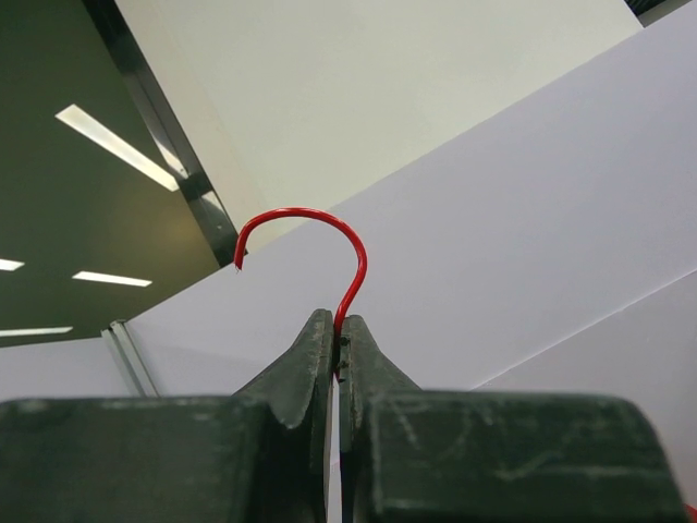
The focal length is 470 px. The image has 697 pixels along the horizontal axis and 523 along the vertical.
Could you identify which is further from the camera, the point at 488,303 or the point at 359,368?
the point at 488,303

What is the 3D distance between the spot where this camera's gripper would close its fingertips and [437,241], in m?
0.619

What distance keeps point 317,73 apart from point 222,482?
3.035ft

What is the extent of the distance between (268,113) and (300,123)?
0.213 feet

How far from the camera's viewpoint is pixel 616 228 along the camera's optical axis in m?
0.725

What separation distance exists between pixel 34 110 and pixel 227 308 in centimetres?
63.8

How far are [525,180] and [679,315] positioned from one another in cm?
30.2

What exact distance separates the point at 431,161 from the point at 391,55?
252 mm

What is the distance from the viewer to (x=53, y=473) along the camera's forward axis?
0.031m

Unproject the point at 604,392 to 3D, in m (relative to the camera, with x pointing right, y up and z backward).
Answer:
(0.383, -0.196, -0.702)

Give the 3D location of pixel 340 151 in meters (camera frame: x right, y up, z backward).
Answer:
(-0.015, 0.199, -0.859)

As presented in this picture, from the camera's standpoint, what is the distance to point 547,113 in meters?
0.749

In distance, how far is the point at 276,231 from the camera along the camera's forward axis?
34.13 inches

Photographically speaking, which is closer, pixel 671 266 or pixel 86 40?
pixel 671 266

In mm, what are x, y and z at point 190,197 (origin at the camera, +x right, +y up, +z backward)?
(-302, 122, -894)

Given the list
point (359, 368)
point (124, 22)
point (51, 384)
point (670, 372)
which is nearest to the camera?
point (359, 368)

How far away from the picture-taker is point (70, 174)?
0.951 meters

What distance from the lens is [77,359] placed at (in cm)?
61.8

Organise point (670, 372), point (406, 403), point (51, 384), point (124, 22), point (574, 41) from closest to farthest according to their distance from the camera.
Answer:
1. point (406, 403)
2. point (51, 384)
3. point (670, 372)
4. point (574, 41)
5. point (124, 22)

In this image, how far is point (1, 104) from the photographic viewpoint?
0.972 metres

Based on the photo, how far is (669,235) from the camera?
28.21 inches

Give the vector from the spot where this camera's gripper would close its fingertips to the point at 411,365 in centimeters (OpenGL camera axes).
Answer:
(10.2, -14.3, -58.4)

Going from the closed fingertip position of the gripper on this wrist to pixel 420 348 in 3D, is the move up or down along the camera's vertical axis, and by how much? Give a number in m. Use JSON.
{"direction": "down", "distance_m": 0.116}

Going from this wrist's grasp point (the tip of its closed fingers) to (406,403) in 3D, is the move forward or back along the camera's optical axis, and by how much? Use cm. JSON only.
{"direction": "back", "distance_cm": 11.5}

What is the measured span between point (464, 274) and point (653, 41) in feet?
1.546

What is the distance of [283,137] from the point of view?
0.874 m

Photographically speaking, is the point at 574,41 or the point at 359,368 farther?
the point at 574,41
